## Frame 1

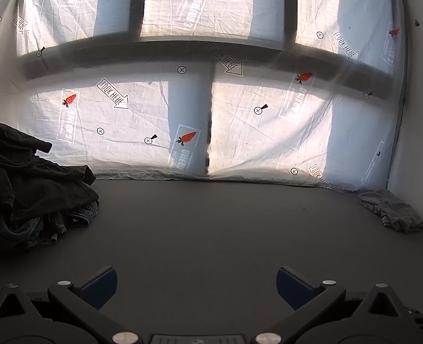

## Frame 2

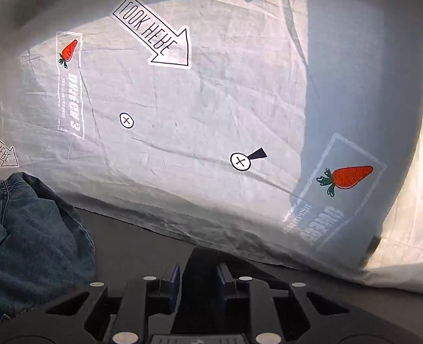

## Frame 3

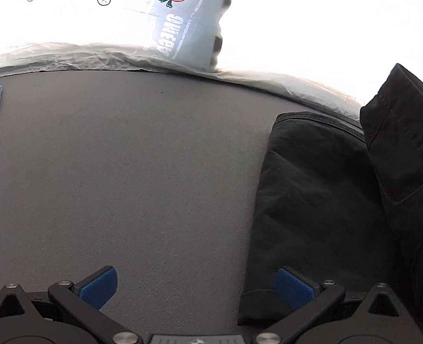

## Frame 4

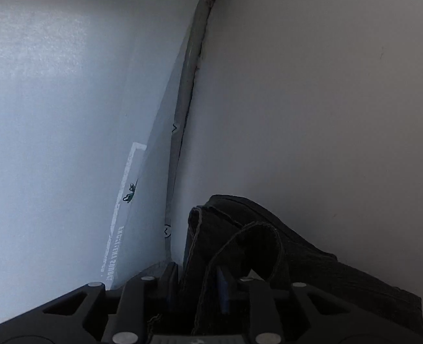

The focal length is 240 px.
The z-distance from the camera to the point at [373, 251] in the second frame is 28 centimeters.
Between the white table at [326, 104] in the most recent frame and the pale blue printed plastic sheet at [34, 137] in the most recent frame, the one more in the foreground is the pale blue printed plastic sheet.
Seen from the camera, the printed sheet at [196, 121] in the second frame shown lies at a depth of 32 centimeters.
